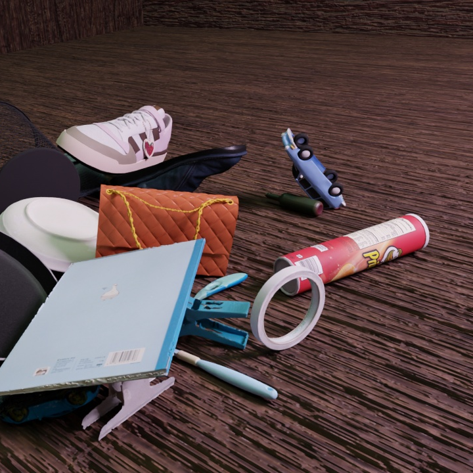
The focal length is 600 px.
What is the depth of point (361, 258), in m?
0.75
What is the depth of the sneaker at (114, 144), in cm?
108.7
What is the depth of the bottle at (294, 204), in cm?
97.2
